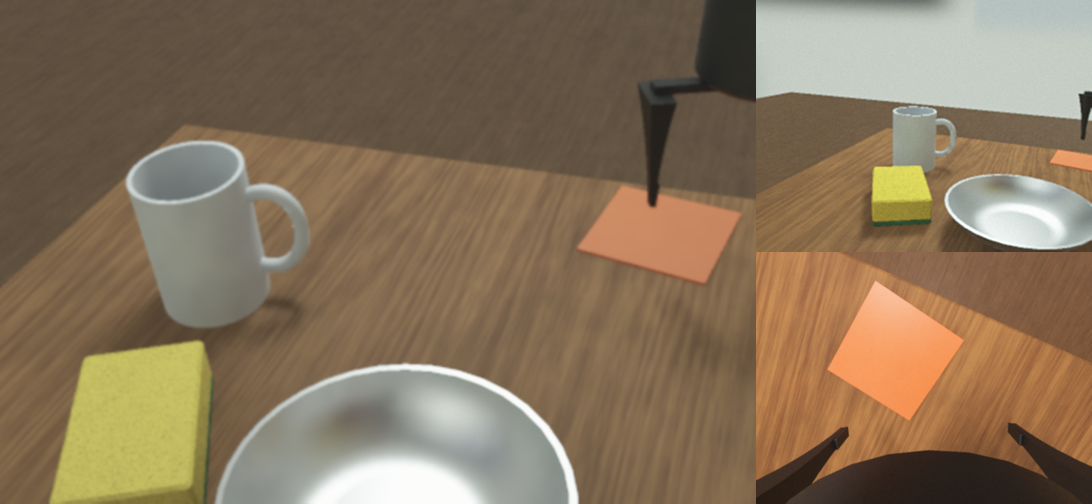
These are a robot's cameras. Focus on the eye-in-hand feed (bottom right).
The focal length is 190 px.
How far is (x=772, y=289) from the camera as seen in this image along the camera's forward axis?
16.9 centimetres

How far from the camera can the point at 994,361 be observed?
17.3 centimetres

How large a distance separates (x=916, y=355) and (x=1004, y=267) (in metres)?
0.946

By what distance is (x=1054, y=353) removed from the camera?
0.169 metres

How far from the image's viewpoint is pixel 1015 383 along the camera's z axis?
176 millimetres

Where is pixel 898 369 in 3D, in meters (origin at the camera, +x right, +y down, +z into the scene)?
(-0.023, -0.007, 0.176)

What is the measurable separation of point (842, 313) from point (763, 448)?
6.45 inches

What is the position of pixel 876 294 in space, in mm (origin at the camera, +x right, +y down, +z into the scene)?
(-41, -70, 164)

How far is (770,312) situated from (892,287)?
11.2 centimetres

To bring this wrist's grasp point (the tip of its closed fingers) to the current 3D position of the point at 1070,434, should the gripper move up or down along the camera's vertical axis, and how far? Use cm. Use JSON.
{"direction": "down", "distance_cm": 1.9}

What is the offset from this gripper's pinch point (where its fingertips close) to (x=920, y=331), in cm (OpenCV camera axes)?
(-0.6, -7.4, 3.9)

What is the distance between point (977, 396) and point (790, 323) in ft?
0.596

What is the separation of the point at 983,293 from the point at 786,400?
939 mm

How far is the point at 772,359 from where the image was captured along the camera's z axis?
0.597ft

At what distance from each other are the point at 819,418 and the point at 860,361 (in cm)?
7.3

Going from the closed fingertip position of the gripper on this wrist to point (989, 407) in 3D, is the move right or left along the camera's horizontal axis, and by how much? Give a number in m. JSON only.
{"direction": "right", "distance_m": 0.058}

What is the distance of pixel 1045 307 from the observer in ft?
3.012

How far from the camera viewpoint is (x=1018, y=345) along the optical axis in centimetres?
16.9

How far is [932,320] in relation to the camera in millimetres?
166

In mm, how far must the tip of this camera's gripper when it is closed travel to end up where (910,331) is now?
85

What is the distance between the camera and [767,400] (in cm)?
19.0

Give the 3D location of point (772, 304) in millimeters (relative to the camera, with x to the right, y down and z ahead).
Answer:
(-134, -65, 172)
